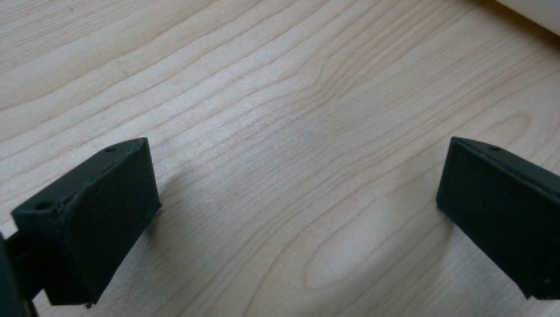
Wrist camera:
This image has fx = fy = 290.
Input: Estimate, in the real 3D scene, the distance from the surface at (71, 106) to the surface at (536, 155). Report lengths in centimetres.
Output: About 17.7cm.
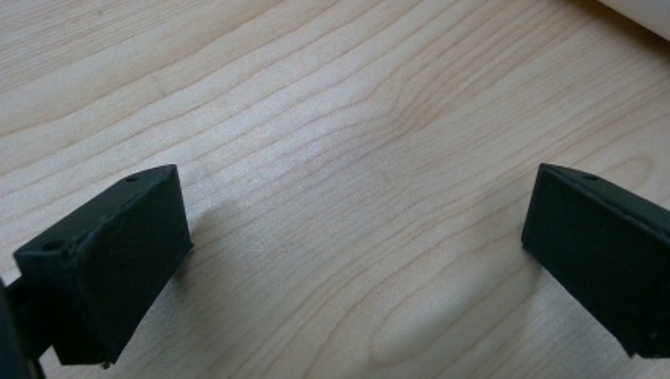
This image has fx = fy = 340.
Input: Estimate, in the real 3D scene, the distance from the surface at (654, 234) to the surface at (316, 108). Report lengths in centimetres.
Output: About 8.9cm.
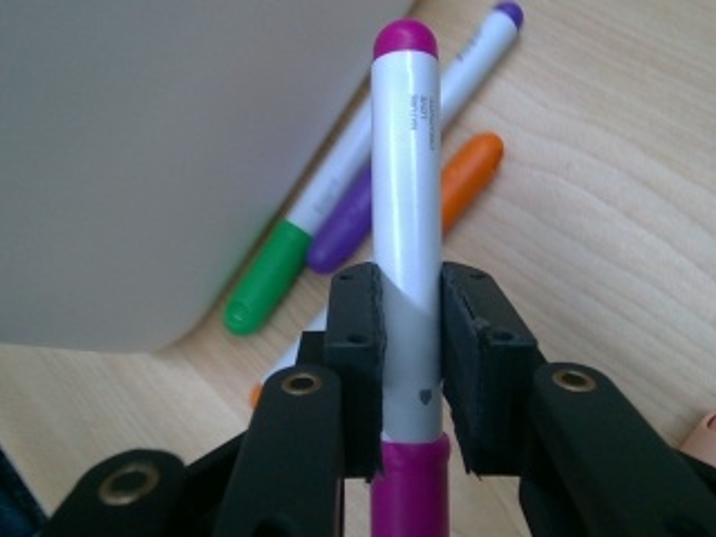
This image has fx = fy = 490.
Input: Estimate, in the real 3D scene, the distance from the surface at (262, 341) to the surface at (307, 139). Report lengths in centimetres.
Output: About 8.0cm.
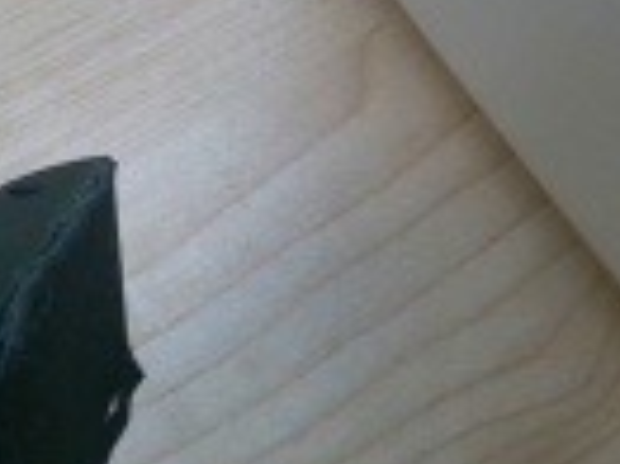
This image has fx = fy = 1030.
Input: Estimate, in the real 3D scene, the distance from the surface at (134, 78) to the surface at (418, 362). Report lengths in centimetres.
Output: About 7.5cm.
